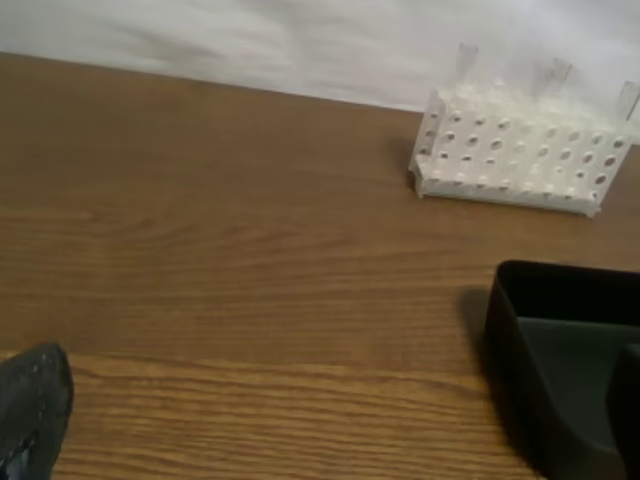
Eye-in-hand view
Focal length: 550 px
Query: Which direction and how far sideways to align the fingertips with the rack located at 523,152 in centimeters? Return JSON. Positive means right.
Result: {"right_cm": 15.2}
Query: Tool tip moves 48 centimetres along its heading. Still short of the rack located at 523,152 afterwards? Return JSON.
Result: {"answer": false}
